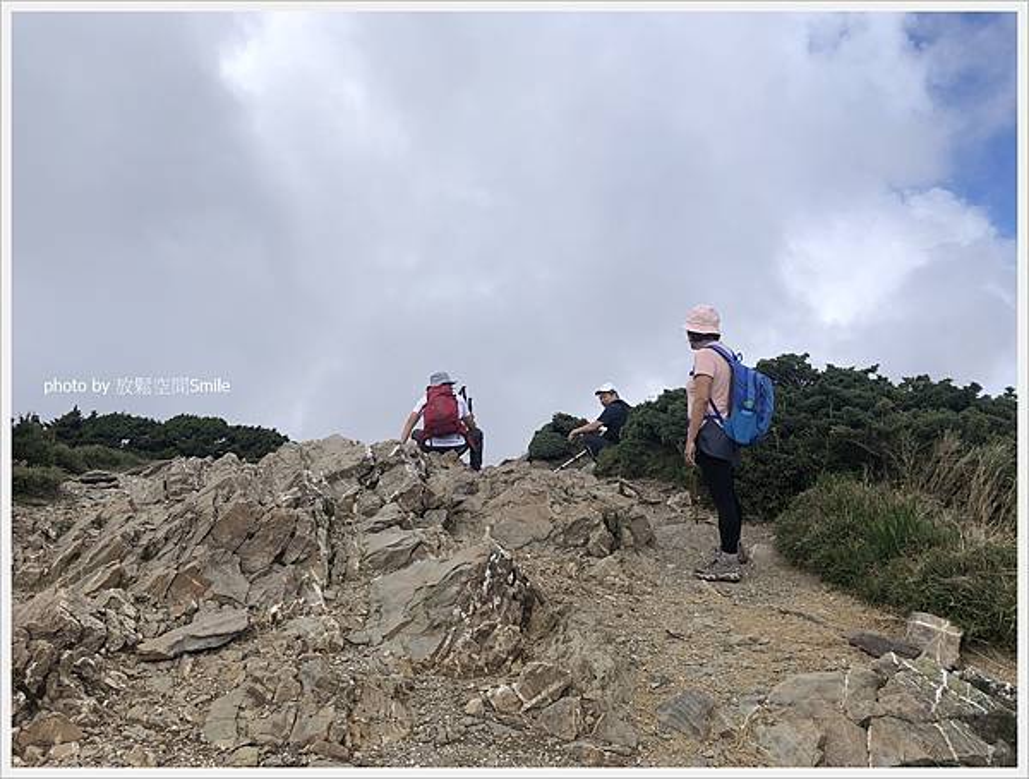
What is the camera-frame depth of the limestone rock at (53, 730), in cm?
502.7
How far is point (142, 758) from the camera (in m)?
4.883
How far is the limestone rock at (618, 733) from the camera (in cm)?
537.1
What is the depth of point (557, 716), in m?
5.359
